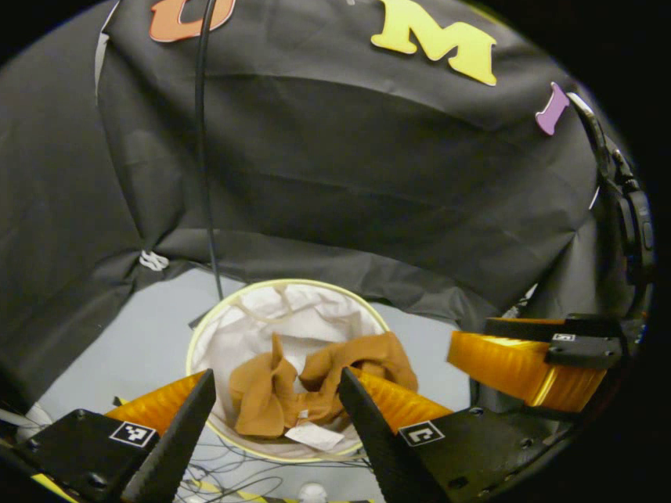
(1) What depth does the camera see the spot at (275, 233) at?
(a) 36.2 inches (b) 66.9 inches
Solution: a
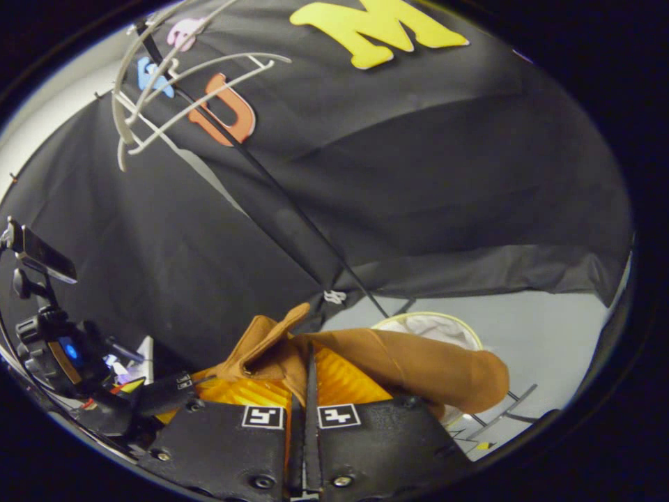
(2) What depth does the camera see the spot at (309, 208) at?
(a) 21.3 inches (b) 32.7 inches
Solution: b
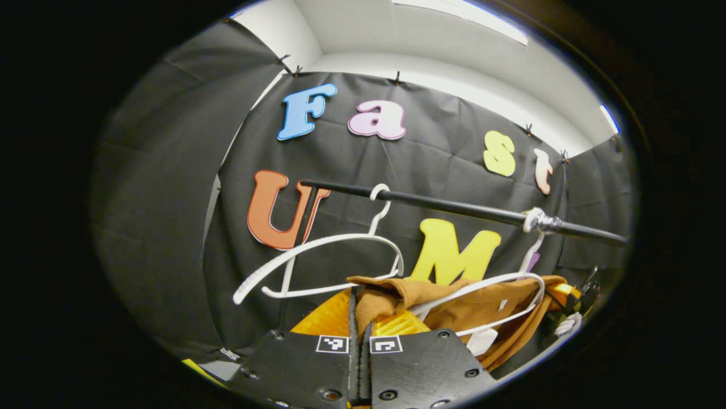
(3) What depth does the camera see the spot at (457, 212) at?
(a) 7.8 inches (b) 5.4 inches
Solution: a
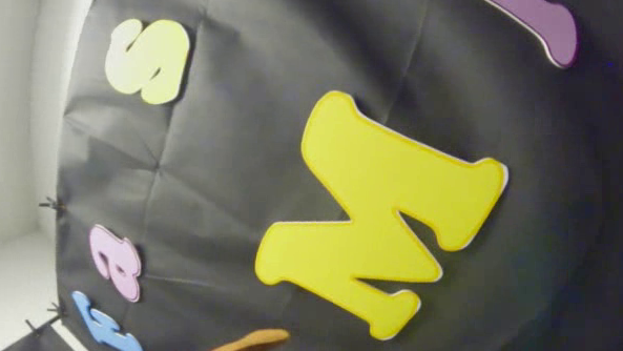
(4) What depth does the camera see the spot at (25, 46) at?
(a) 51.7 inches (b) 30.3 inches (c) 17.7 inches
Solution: a
